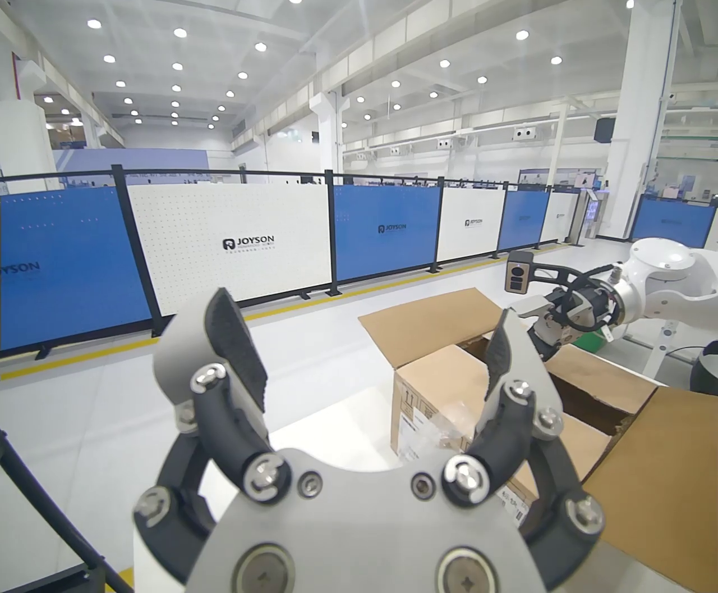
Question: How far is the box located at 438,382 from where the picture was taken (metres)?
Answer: 0.366m

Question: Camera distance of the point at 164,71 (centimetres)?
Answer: 751.5cm

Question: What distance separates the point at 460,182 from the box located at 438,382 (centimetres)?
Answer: 352.4cm

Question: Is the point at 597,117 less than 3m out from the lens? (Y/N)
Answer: N

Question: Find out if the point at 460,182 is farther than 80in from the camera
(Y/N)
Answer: Y

